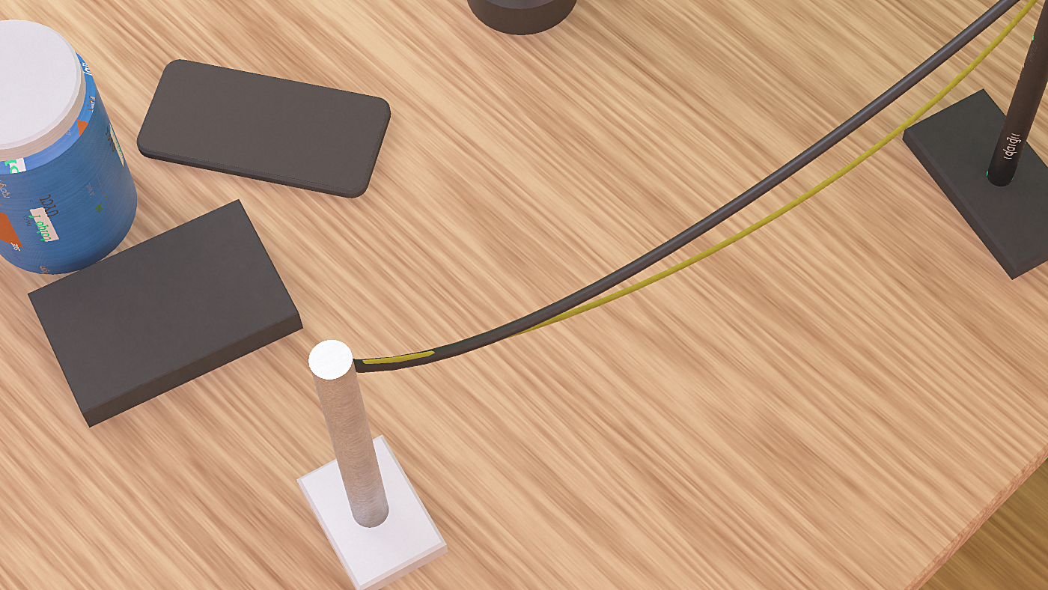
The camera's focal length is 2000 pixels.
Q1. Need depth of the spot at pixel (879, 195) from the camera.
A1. 115.8 cm

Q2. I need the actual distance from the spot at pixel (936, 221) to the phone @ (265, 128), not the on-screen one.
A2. 39.5 cm

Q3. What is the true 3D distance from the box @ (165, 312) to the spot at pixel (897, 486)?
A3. 41.3 cm

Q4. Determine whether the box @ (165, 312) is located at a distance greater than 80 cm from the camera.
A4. yes

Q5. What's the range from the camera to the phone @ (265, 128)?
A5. 118.2 cm

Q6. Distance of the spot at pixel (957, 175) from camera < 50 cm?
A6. no

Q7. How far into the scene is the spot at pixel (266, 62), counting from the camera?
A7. 121.4 cm

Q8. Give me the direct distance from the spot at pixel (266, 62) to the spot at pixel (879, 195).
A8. 37.6 cm

